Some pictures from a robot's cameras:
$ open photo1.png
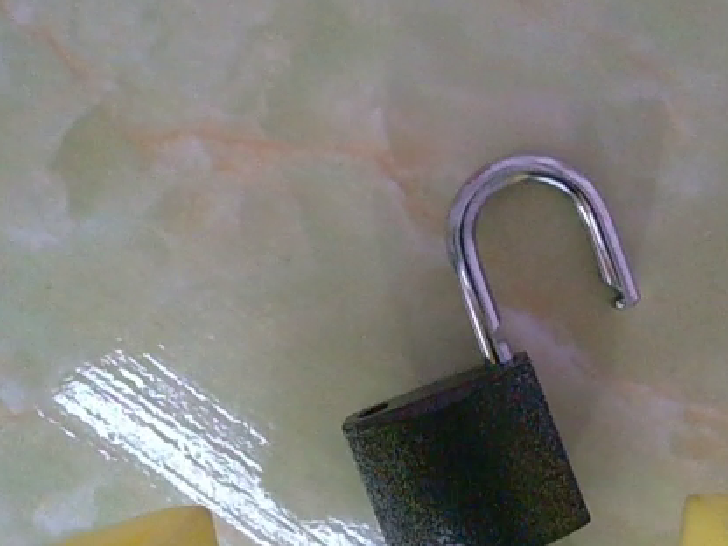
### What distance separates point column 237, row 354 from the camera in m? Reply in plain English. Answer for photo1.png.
Roughly 0.123 m from the viewpoint.

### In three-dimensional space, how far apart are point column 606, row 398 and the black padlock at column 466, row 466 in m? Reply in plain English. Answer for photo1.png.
Best guess: 0.027 m.

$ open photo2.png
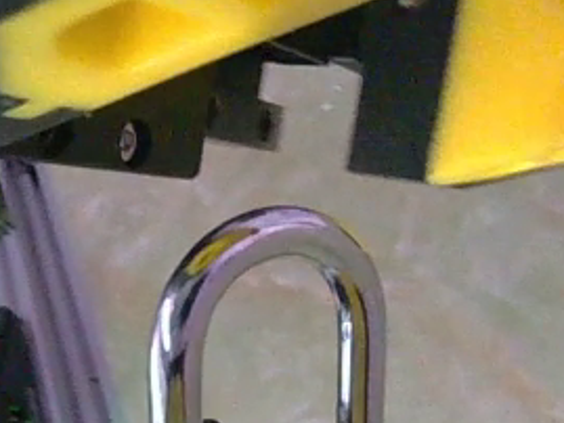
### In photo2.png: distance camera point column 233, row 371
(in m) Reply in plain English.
The camera is 0.357 m from point column 233, row 371.

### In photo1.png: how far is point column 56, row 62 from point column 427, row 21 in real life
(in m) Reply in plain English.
roughly 0.066 m

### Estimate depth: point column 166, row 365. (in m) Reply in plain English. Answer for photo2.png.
Looks like 0.074 m.

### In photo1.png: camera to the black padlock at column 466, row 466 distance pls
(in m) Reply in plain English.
The depth is 0.102 m.

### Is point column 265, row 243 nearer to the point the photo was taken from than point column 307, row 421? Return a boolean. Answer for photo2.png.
True

